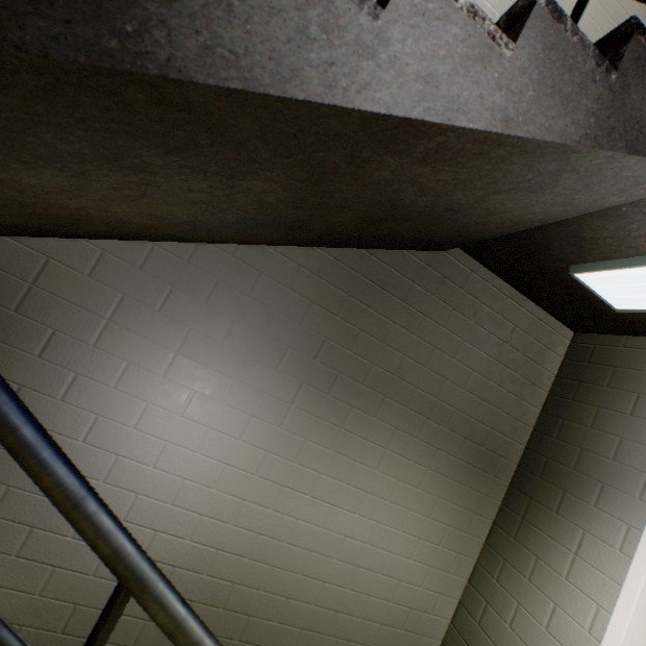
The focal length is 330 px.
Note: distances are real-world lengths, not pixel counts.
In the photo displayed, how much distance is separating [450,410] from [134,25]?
2673 millimetres

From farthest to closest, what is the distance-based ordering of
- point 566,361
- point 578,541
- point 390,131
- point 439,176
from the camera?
point 566,361 > point 578,541 > point 439,176 > point 390,131

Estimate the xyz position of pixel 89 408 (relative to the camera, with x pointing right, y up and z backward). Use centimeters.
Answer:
(-131, -48, -187)

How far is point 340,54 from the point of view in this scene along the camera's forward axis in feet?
2.21

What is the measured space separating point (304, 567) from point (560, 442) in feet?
6.98

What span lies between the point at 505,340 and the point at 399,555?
186 centimetres

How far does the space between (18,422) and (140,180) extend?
0.82 metres

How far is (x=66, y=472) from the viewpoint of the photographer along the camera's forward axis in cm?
50

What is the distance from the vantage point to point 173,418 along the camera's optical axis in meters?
2.00

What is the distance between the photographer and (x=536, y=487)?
8.47 feet

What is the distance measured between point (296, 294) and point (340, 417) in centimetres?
90

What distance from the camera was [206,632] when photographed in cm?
58

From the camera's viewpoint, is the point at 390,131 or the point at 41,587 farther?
the point at 41,587

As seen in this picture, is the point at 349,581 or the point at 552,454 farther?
the point at 552,454

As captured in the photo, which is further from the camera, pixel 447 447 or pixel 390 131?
pixel 447 447

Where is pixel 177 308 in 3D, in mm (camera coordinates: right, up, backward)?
(-864, 83, -1985)

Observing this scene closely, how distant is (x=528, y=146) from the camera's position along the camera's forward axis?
87cm

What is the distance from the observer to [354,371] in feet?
7.65

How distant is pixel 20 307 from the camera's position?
1.76m

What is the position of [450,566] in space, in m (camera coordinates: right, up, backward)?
(1.01, -1.93, -2.63)

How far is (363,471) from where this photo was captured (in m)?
2.38

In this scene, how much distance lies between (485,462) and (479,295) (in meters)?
1.35

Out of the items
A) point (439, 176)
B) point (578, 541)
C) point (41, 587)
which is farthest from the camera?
point (578, 541)
